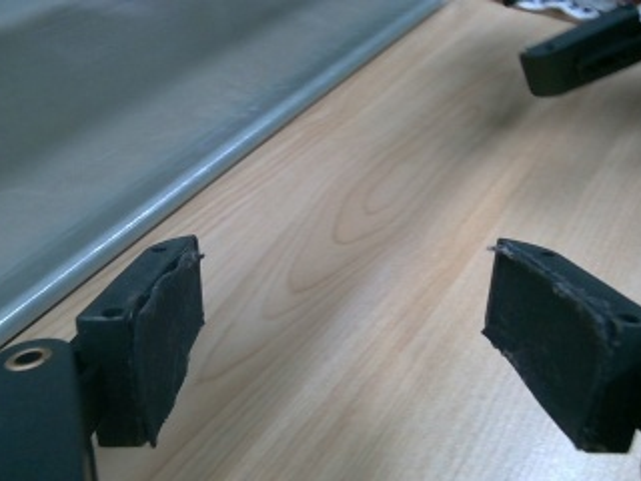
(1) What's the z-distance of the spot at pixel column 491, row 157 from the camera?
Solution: 215 mm
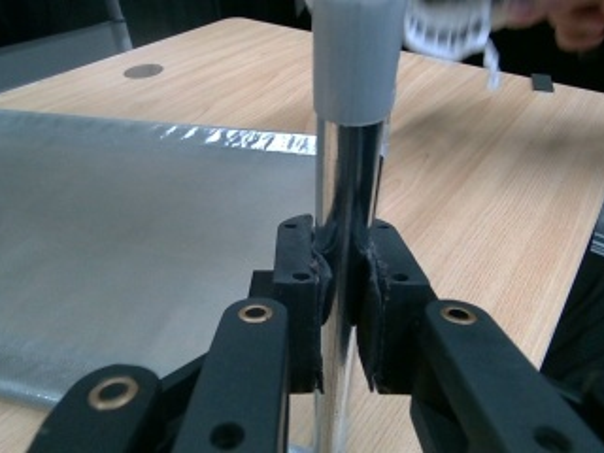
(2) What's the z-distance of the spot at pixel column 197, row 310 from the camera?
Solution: 234 mm
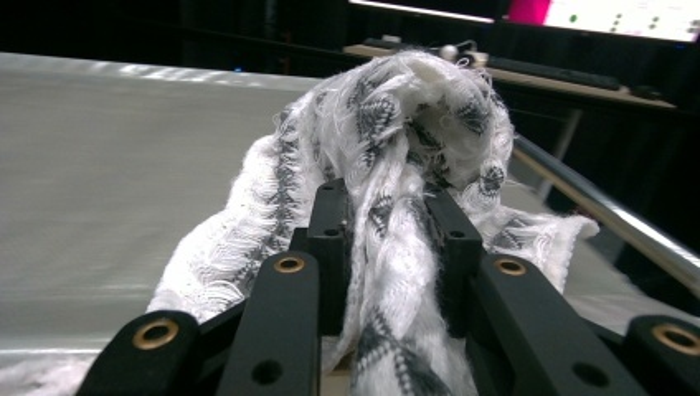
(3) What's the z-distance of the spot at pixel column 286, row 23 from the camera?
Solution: 1867 mm
